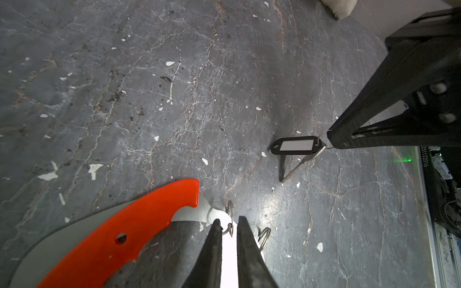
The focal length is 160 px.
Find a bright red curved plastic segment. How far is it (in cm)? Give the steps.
Location: (101, 254)
Endpoints: (107, 220), (137, 256)
Apparent span = √((137 - 107)² + (256 - 220)²) = 47 px
Physical span ≈ 3.0 cm
Distance from the camera = focal length × physical span / apparent span = 160 × 3.0 / 47 = 10.2 cm
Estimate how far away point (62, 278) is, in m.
0.09
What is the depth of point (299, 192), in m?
0.17
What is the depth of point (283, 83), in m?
0.21
